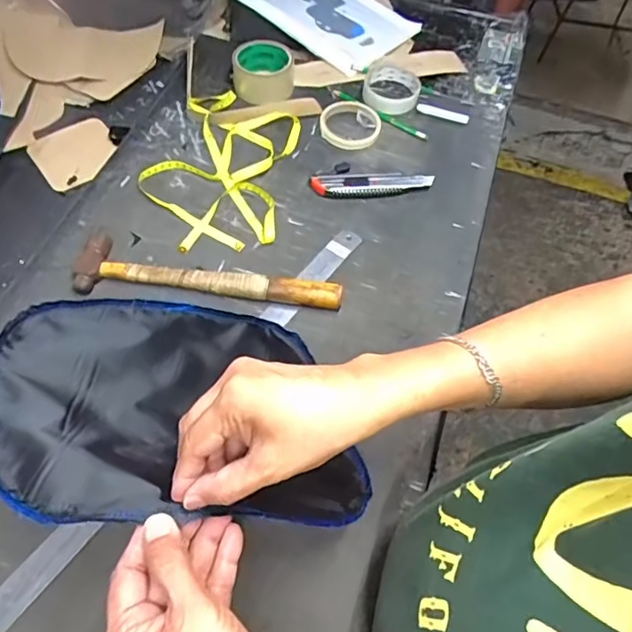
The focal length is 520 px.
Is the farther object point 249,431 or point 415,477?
point 415,477

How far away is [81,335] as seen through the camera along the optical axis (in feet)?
1.444

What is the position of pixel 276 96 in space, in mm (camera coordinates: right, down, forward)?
(-61, -339, 798)

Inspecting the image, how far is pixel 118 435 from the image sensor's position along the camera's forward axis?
0.375 metres

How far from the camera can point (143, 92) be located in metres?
0.828

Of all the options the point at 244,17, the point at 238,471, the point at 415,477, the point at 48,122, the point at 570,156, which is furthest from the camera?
the point at 570,156

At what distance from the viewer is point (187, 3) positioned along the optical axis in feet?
2.844

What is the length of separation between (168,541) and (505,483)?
0.651ft

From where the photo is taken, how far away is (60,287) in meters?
0.595

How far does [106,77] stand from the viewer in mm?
841

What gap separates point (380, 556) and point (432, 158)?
21.24 inches

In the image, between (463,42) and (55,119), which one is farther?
(463,42)

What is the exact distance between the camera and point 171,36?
2.968ft

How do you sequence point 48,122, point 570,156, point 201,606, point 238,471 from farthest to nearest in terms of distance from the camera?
point 570,156 → point 48,122 → point 238,471 → point 201,606

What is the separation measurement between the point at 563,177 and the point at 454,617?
6.911 feet

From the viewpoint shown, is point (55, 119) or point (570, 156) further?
point (570, 156)

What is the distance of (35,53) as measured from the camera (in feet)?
2.737

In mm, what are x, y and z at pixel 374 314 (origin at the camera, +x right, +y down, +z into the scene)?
(68, -2, 602)

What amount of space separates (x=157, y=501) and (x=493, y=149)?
0.680 metres

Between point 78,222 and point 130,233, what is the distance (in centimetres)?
7.2

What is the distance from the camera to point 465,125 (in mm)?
788

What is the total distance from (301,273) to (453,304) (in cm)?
18.6

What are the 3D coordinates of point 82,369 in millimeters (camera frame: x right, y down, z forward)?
(-186, 43, 413)
